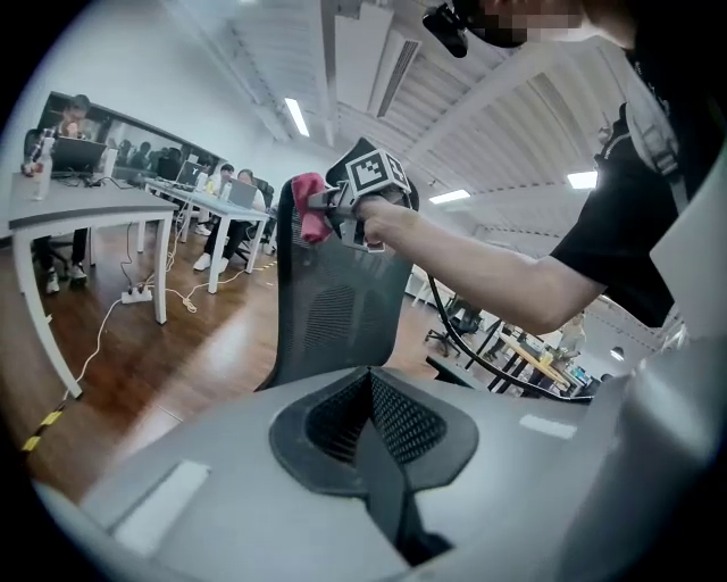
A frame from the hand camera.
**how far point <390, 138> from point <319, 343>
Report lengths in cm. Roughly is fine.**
Roughly 363 centimetres.

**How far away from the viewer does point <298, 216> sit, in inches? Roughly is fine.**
I'd estimate 13 inches.

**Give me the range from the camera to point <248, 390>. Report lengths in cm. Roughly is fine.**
I'd say 76 centimetres.

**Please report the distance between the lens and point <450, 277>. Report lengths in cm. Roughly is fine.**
23 centimetres from the camera.

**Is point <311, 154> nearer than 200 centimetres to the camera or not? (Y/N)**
N

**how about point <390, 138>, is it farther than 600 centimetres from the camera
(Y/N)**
N

